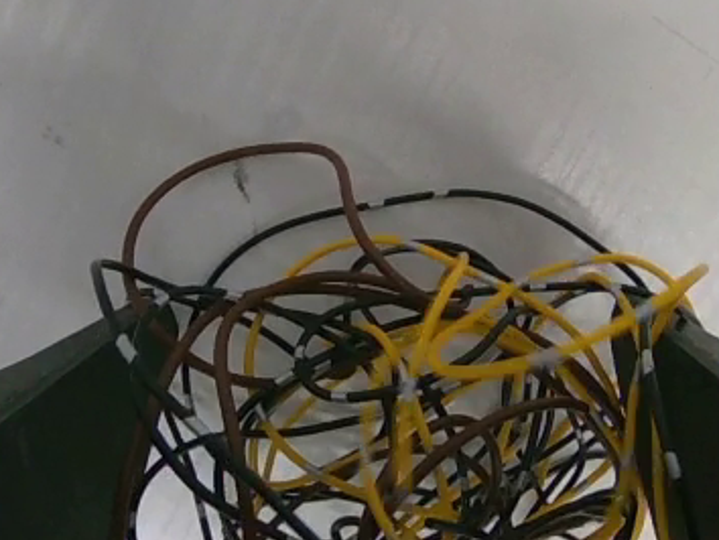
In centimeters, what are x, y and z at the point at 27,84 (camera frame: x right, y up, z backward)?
(-5.8, 3.2, -13.9)

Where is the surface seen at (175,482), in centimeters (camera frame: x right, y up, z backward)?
(-3.7, -4.3, -16.5)

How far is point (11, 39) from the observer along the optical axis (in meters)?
0.137

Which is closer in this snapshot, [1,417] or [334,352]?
[1,417]

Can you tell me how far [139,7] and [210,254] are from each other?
4.6 centimetres

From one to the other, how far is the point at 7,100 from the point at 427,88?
0.074 metres

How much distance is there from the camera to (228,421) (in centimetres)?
14.6

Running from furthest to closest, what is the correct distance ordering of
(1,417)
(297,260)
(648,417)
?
(297,260) → (648,417) → (1,417)

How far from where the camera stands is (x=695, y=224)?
0.160 metres

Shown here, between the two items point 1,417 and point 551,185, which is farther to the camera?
point 551,185

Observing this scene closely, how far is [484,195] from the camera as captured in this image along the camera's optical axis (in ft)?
0.501

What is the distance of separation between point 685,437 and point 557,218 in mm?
55

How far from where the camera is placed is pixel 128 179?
0.146 metres

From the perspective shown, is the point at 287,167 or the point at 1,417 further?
the point at 287,167

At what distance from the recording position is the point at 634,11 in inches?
5.74

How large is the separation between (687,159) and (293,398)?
9.2 cm

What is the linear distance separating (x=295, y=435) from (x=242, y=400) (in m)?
0.013

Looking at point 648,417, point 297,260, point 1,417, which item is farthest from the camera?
point 297,260

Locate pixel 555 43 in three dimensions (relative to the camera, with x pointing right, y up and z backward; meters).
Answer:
(0.037, 0.043, -0.146)

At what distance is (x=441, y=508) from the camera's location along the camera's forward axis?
14.6 cm

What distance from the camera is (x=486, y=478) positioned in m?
0.150

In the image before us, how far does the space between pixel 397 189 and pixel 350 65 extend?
0.082ft

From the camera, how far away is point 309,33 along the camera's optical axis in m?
0.141
